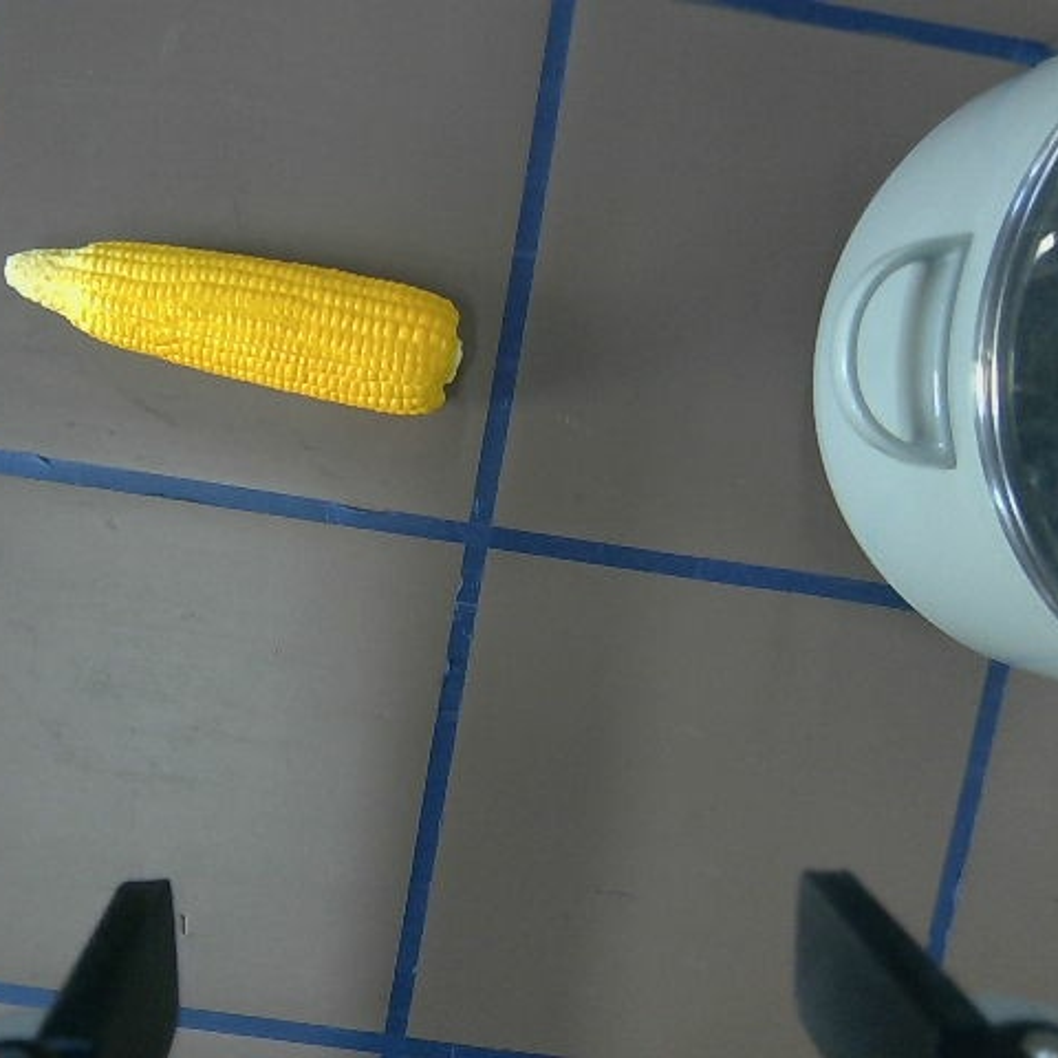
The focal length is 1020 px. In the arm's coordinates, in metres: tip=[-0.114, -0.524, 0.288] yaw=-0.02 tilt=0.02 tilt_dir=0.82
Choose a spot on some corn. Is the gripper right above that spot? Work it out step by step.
Corn: pixel (250, 329)
Where the gripper would land: (417, 606)
Offset right in the image ~ -0.063 m
Offset up in the image ~ 0.116 m
Image right, in the arm's axes = (cos(yaw), sin(yaw)) = (cos(-0.02), sin(-0.02)) = (1.000, -0.020)
Image up, in the arm's axes = (-sin(yaw), cos(yaw)) = (0.020, 1.000)
Move = offset right * image right + offset up * image up = -0.063 * (1.000, -0.020) + 0.116 * (0.020, 1.000) = (-0.061, 0.117) m
Goal = tip + move = (-0.114, -0.524) + (-0.061, 0.117) = (-0.175, -0.407) m
Length of the move = sqrt((-0.061)**2 + 0.117**2) = 0.132 m
Lined up (within 0.02 m)? 0.132 >= 0.02, so no
